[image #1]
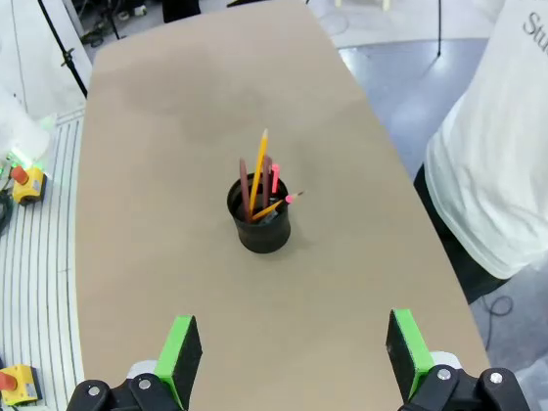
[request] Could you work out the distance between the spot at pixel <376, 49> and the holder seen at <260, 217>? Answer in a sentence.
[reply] Measured point to point, the spot at pixel <376, 49> and the holder seen at <260, 217> are 2183 mm apart.
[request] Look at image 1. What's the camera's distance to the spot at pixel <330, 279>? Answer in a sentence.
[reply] From where the picture was taken, the spot at pixel <330, 279> is about 510 mm away.
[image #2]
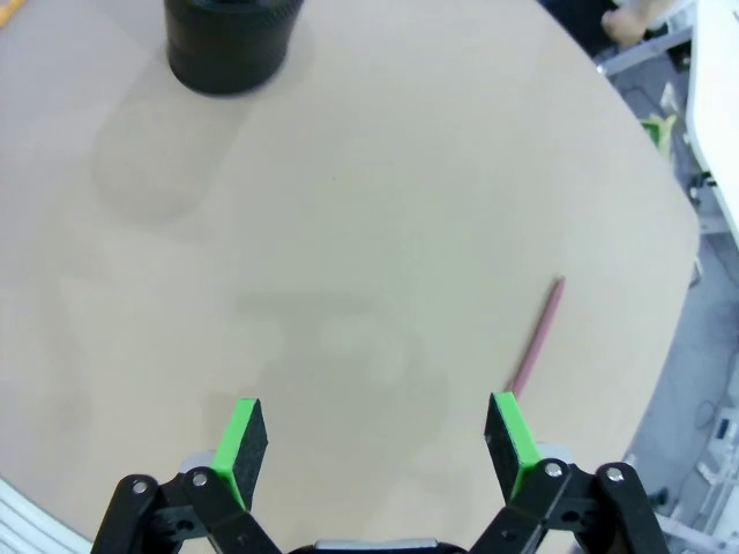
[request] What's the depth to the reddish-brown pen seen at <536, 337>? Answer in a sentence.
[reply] As far as I can tell, the reddish-brown pen seen at <536, 337> is 319 mm from the camera.
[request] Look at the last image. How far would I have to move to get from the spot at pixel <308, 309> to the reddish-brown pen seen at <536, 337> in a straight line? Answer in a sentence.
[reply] Taking depth into account, the spot at pixel <308, 309> and the reddish-brown pen seen at <536, 337> are 184 mm apart.
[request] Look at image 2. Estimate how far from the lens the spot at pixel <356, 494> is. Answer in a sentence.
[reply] From where the picture was taken, the spot at pixel <356, 494> is about 272 mm away.
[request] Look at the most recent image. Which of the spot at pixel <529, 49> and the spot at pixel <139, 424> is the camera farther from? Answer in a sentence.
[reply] Of the two, the spot at pixel <529, 49> and the spot at pixel <139, 424>, the farther is the spot at pixel <529, 49>.
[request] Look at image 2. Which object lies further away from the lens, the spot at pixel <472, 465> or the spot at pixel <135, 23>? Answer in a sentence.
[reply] Checking the spot at pixel <472, 465> against the spot at pixel <135, 23>, the farther from the camera turns out to be the spot at pixel <472, 465>.
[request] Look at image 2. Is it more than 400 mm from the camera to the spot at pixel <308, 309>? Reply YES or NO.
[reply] NO
